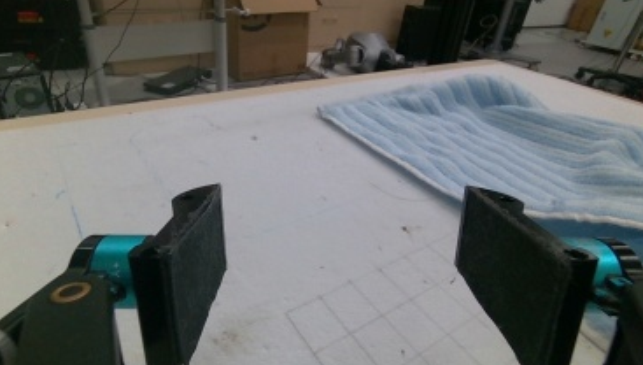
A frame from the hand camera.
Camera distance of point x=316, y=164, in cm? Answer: 30.0 centimetres.
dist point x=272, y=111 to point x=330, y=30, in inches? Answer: 106.7 inches.
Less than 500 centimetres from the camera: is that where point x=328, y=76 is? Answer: Yep.
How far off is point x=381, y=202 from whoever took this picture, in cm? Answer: 26.3 centimetres.
